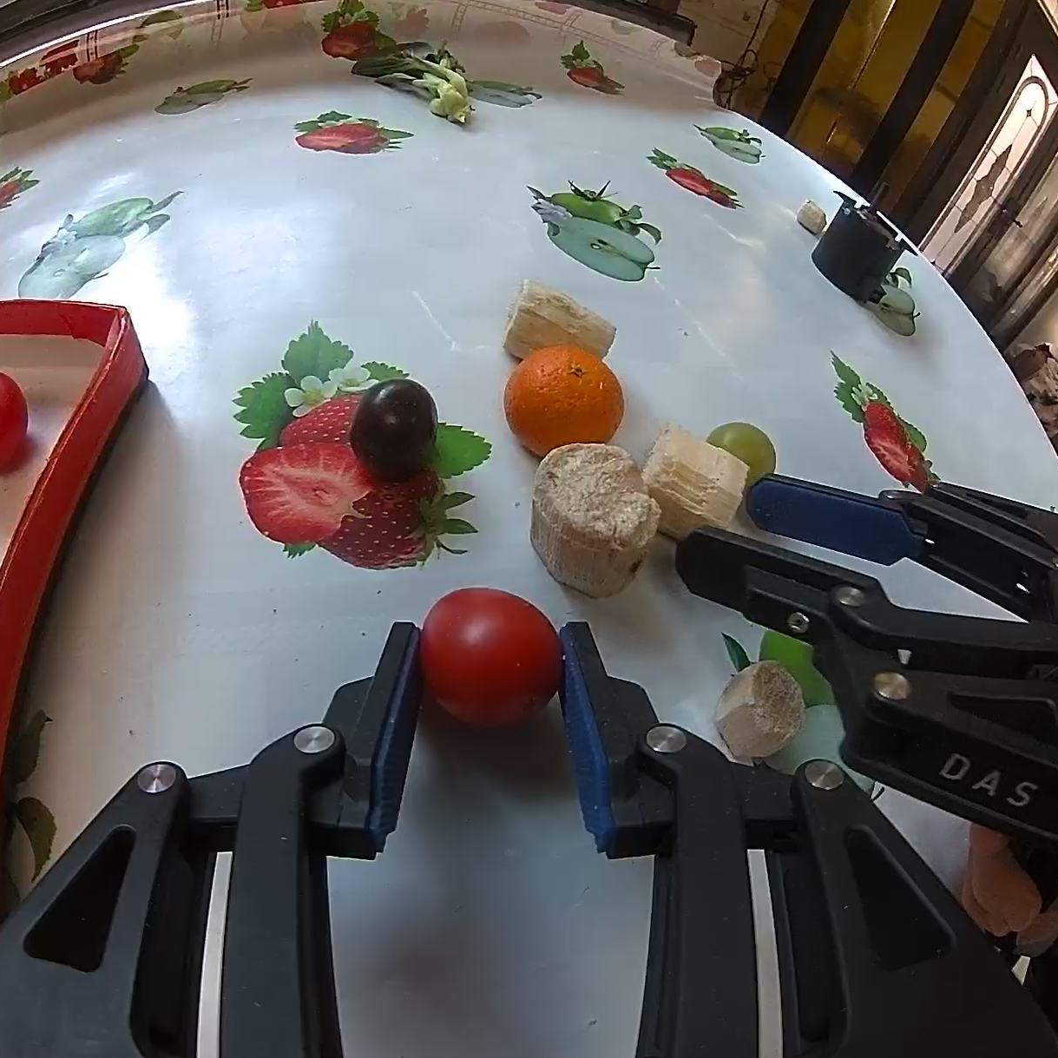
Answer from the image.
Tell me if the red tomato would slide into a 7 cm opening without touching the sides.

Yes

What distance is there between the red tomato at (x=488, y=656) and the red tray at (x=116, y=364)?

12.9 cm

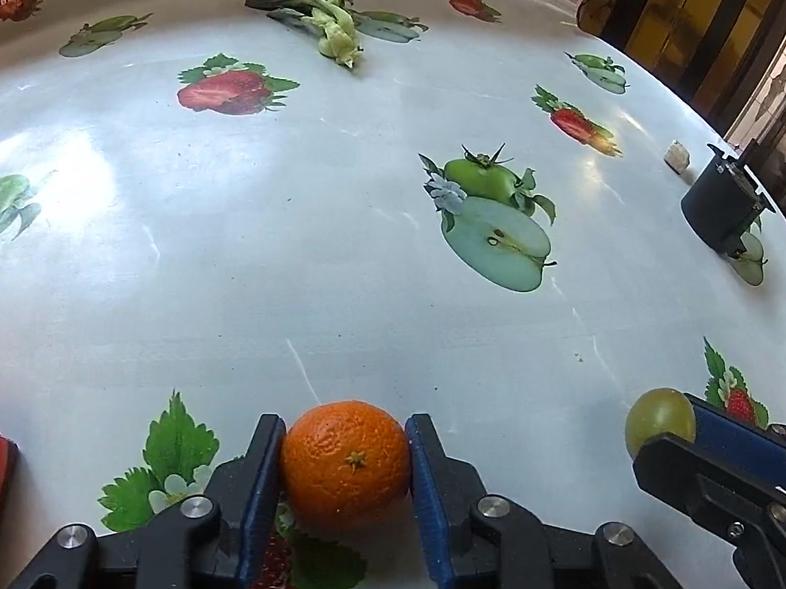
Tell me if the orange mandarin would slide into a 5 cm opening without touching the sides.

Yes

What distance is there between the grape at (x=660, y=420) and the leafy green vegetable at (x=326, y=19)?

32.3 cm

